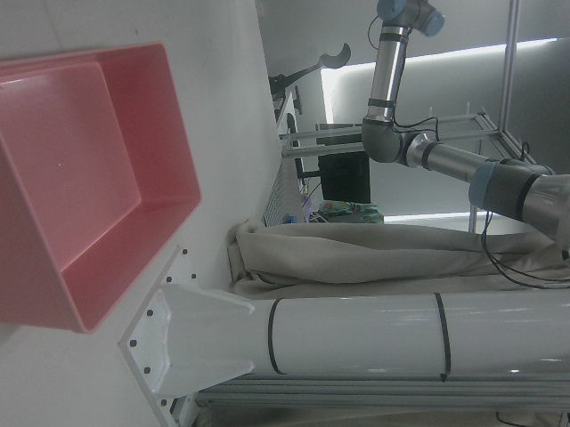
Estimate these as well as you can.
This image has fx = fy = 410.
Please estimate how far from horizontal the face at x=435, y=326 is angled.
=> 88 deg
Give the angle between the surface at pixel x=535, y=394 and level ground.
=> 76 deg
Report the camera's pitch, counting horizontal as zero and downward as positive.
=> 11 deg
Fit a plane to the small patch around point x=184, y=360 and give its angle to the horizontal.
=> 89 deg
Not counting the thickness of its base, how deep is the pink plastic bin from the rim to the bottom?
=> 9.8 centimetres
